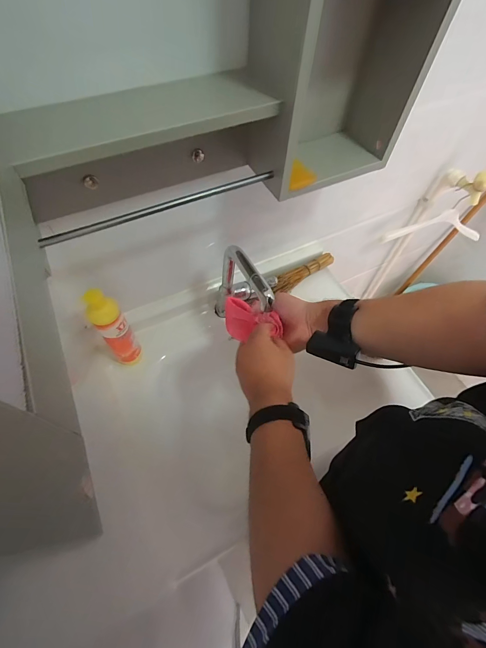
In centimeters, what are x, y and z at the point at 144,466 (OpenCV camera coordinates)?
(-19.1, 27.7, 61.2)

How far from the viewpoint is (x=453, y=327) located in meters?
0.354

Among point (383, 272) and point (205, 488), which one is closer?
point (205, 488)

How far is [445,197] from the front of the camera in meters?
0.885

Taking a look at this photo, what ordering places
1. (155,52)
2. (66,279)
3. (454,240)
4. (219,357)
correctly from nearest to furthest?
(155,52) → (66,279) → (219,357) → (454,240)

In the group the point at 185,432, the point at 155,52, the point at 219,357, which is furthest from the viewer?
the point at 219,357

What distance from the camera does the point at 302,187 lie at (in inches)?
18.95

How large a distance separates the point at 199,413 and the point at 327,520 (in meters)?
0.446

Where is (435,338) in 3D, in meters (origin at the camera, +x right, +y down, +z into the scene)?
(0.227, 0.017, 0.372)

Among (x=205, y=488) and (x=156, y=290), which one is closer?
(x=205, y=488)

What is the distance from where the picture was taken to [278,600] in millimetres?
248

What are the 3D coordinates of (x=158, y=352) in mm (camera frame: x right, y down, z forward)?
(-198, 66, 737)

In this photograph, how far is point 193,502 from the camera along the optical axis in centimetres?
59.0

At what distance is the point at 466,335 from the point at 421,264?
1.187 metres

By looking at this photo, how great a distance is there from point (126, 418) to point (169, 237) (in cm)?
38.6

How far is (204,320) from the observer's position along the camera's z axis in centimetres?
77.3

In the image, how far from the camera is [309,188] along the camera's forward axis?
19.46 inches

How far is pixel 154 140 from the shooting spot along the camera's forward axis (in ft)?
1.131

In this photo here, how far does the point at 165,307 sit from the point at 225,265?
0.667 ft

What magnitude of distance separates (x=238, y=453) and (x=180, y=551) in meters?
0.217

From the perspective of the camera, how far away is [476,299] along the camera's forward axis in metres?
0.347

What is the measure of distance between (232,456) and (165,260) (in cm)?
44.7

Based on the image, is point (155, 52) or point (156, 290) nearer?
point (155, 52)
